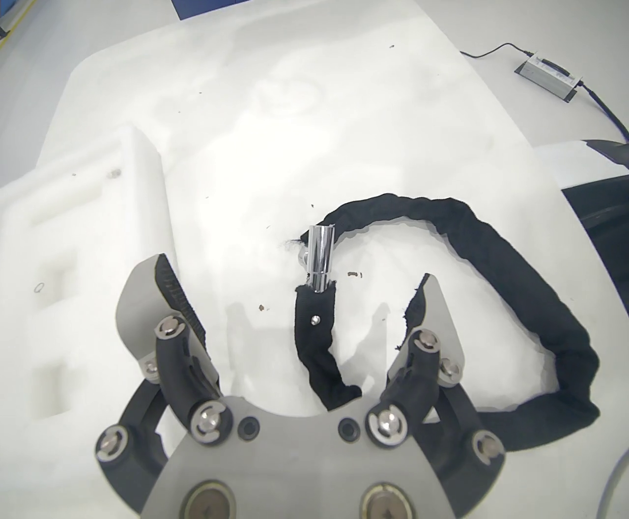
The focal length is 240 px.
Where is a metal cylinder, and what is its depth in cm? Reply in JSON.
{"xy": [320, 253], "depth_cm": 16.8}
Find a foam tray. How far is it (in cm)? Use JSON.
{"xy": [77, 205], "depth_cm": 22.6}
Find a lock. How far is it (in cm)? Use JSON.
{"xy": [496, 245], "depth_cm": 16.7}
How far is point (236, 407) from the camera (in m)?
0.06
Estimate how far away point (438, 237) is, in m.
0.20
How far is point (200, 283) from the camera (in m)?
0.21
